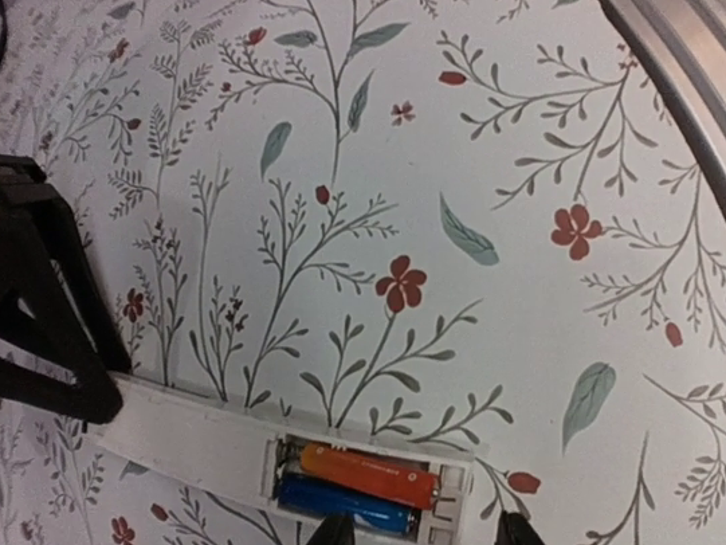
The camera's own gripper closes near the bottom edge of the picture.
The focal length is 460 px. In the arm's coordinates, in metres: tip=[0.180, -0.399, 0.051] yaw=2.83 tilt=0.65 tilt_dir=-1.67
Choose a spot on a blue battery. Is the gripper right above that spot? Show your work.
Blue battery: at (310, 494)
Where the gripper would land: (444, 501)
Offset right in the picture ≈ -0.040 m
Offset up in the picture ≈ 0.001 m
Picture right, in the arm's axes = (cos(yaw), sin(yaw)) = (cos(2.83), sin(2.83)) = (-0.952, 0.307)
Picture up, in the arm's axes = (-sin(yaw), cos(yaw)) = (-0.307, -0.952)
Move = offset right · picture right + offset up · picture up = -0.040 · (-0.952, 0.307) + 0.001 · (-0.307, -0.952) = (0.038, -0.013) m
New position = tip + move = (0.180, -0.399) + (0.038, -0.013) = (0.218, -0.412) m
Length of the move = √(0.038² + (-0.013)²) = 0.040 m
Lined up (within 0.02 m)? 0.040 ≥ 0.02, so no
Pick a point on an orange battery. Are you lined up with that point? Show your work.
Orange battery: at (376, 477)
Where the gripper would land: (444, 501)
Offset right in the picture ≈ -0.019 m
Offset up in the picture ≈ 0.007 m
Picture right, in the arm's axes = (cos(yaw), sin(yaw)) = (cos(2.83), sin(2.83)) = (-0.952, 0.307)
Picture up, in the arm's axes = (-sin(yaw), cos(yaw)) = (-0.307, -0.952)
Move = offset right · picture right + offset up · picture up = -0.019 · (-0.952, 0.307) + 0.007 · (-0.307, -0.952) = (0.016, -0.012) m
New position = tip + move = (0.180, -0.399) + (0.016, -0.012) = (0.196, -0.411) m
Length of the move = √(0.016² + (-0.012)²) = 0.02000 m
Lined up (within 0.02 m)? 0.02000 ≥ 0.02, so no
